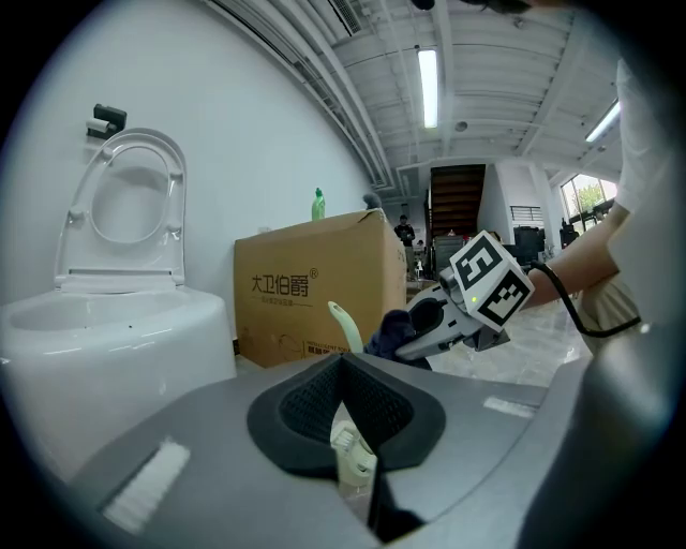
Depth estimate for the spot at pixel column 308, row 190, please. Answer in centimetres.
~138.5 centimetres.
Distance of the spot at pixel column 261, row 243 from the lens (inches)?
~26.2 inches.
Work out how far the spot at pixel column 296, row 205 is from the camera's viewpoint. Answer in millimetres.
~1249 millimetres.
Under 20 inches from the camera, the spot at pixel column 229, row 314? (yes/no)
No.
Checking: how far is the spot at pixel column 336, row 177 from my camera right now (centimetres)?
~186.4 centimetres.
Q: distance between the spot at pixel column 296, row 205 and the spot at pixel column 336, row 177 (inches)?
~37.3 inches.
